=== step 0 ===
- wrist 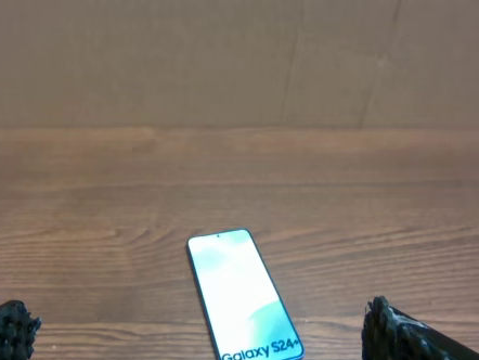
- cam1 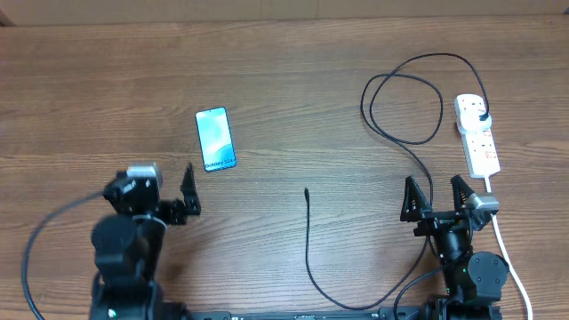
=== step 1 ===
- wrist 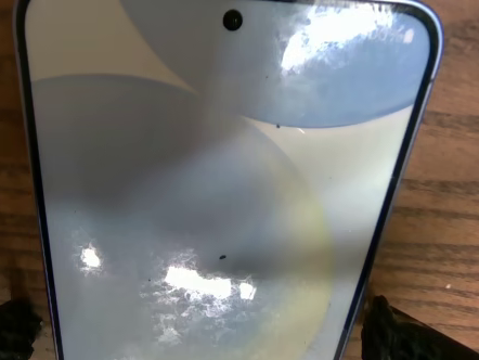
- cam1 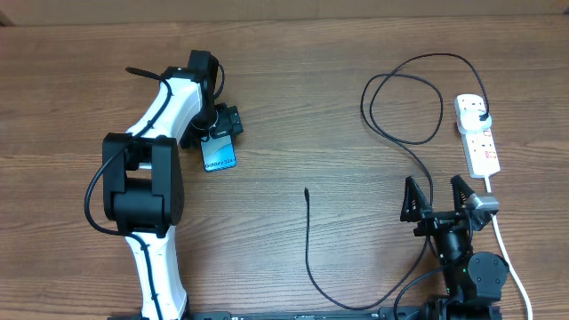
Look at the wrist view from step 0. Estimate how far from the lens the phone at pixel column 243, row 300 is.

The depth is 34.0 cm.

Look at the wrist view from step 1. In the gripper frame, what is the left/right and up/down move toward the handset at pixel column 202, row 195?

About 0.1 cm right and 4.0 cm up.

